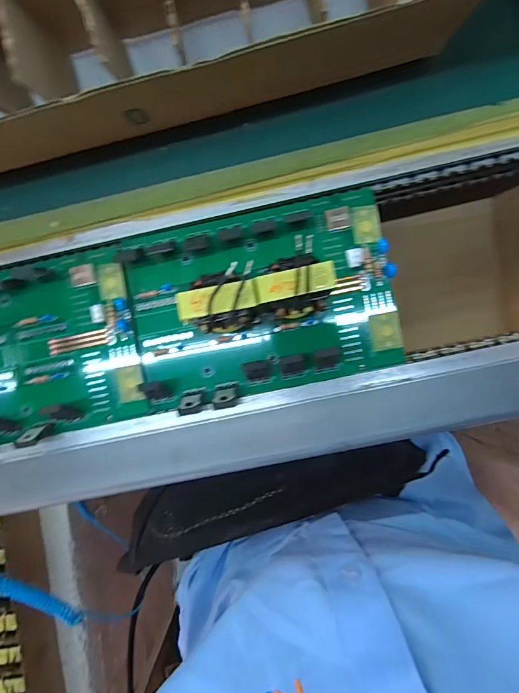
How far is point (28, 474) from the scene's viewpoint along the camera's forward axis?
28.0 centimetres

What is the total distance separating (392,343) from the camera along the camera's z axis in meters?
0.266

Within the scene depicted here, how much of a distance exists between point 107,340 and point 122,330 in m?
0.015

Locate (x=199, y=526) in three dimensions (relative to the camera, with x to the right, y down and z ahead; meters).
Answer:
(-0.057, 0.168, 0.369)

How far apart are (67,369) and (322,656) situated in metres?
0.234

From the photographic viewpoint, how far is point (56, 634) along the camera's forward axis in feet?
1.717

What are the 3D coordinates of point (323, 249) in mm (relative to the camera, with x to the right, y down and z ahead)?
(43, -66, 269)

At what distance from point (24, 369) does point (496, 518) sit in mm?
472

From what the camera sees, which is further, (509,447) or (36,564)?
(509,447)

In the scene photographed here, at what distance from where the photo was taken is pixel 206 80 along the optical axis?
0.260 m

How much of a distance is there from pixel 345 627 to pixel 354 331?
16.9 cm

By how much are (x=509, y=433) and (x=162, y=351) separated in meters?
0.651

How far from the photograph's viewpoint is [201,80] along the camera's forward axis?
0.259m

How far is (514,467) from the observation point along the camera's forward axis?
68.7 cm

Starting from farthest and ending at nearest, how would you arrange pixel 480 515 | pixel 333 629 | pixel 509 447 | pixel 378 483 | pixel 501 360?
1. pixel 509 447
2. pixel 480 515
3. pixel 378 483
4. pixel 501 360
5. pixel 333 629

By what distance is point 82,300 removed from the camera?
28.2cm

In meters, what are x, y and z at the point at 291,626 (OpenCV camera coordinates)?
(0.017, 0.148, 0.209)

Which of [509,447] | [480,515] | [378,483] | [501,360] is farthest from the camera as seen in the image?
[509,447]

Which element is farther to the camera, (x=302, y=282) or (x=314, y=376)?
(x=314, y=376)

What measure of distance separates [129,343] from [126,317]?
0.019 metres

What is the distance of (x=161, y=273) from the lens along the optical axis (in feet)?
0.912

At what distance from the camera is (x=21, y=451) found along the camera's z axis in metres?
0.280
